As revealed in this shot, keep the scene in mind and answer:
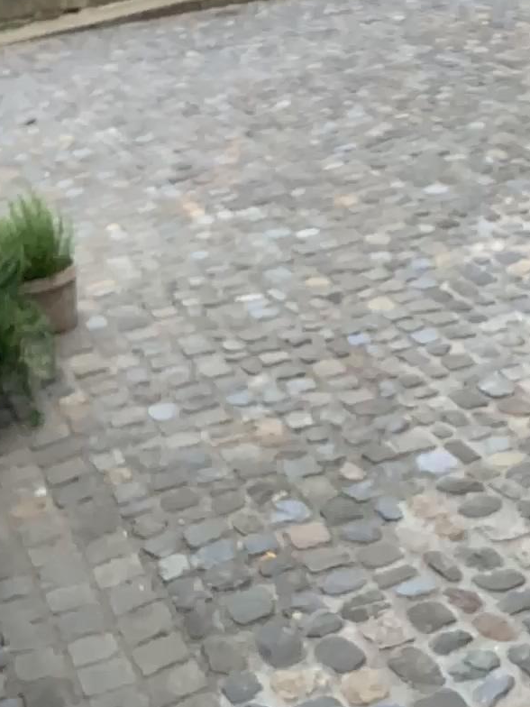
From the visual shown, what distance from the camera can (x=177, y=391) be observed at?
3911 mm

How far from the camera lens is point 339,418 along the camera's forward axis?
11.8 feet

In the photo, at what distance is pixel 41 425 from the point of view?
3897 millimetres

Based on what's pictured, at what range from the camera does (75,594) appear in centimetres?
302

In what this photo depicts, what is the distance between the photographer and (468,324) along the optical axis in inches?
160

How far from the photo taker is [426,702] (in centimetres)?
246

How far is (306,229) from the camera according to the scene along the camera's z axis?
496 centimetres

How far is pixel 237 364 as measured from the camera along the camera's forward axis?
401 centimetres

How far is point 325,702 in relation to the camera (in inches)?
98.9
